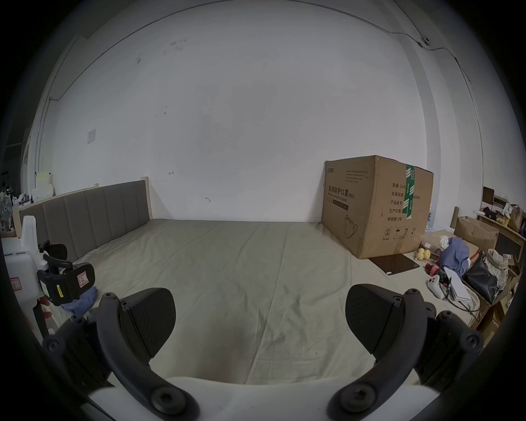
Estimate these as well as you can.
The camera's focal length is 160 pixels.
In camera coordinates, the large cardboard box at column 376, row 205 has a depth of 586 mm.
